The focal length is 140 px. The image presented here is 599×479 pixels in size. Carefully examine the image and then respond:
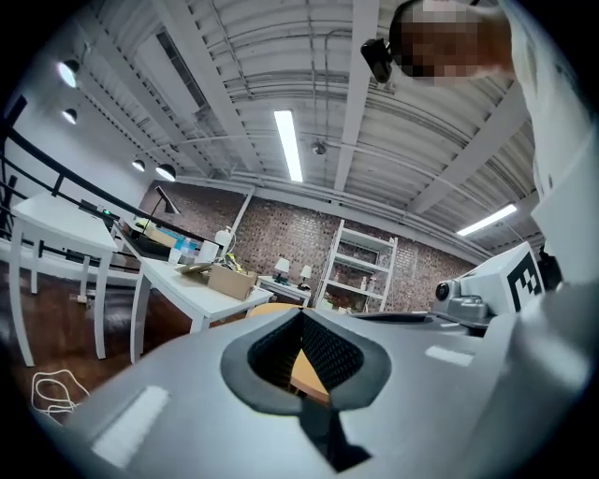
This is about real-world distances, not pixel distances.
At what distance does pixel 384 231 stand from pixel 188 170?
6.255 metres

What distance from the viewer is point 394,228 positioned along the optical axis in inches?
104.67

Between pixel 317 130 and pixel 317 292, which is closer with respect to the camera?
pixel 317 130

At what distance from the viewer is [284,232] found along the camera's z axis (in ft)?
9.658

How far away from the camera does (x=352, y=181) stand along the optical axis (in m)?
2.594

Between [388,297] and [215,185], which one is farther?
[215,185]

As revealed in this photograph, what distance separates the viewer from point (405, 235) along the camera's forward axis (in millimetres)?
2589

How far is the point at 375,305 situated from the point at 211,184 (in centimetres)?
503.0

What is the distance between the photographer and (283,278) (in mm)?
2161

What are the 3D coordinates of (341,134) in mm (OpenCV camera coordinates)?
(623, -1520, 1717)

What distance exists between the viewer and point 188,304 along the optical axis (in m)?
0.441

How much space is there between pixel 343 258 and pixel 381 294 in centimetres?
117.9

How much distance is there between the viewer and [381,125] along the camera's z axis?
53.22 inches

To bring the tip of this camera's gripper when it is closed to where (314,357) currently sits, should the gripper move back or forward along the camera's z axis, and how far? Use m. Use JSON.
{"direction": "back", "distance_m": 0.025}

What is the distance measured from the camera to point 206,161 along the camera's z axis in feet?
10.887

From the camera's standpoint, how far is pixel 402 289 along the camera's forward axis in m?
2.341

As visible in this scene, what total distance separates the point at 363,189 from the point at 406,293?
90.38 inches

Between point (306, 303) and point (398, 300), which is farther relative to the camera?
point (398, 300)

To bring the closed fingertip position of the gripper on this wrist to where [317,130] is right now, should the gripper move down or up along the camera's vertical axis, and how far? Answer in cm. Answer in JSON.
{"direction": "up", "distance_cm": 167.4}

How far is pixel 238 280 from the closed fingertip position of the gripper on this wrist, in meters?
0.691

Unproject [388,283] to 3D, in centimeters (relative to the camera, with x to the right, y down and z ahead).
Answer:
(136.8, 66.4, 186.1)

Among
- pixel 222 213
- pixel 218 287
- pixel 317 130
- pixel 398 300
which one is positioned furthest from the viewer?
pixel 222 213

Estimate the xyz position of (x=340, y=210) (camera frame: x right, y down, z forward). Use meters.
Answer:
(0.901, -0.603, 2.913)

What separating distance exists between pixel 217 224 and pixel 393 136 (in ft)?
12.615

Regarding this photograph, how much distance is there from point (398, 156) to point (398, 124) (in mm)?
521

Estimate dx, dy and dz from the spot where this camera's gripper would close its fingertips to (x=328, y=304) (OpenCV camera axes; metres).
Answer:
(0.457, 0.963, 1.935)

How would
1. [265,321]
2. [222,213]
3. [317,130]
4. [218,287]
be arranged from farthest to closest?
[222,213] > [317,130] > [218,287] > [265,321]
